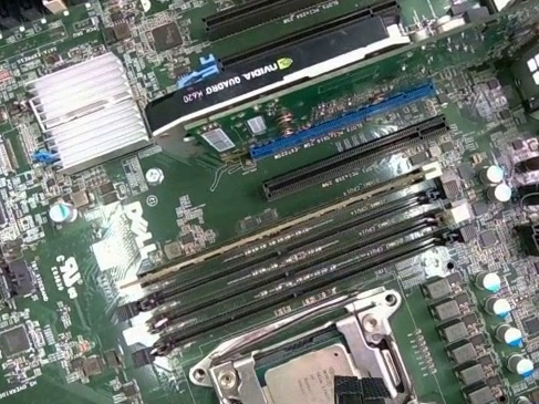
- How wide does the finned heatsink at pixel x=89, y=114 measure in mm?
- 42 millimetres wide.
